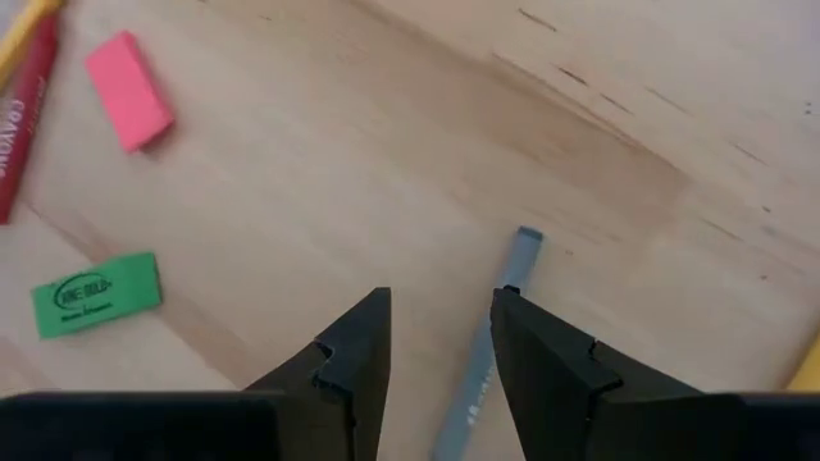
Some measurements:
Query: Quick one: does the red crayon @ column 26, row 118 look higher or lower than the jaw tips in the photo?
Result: The red crayon @ column 26, row 118 is higher in the photo.
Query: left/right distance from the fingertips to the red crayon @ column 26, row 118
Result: The off-center distance of the red crayon @ column 26, row 118 from the gripper centerline is 16.7 cm left.
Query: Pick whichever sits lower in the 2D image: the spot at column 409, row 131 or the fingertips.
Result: In the 2D image, the fingertips appear lower than the spot at column 409, row 131.
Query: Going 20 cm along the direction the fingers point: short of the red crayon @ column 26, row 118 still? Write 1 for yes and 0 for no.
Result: 0
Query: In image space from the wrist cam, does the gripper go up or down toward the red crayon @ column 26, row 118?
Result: To face the red crayon @ column 26, row 118 head-on, the arm should shift in its camera frame up.
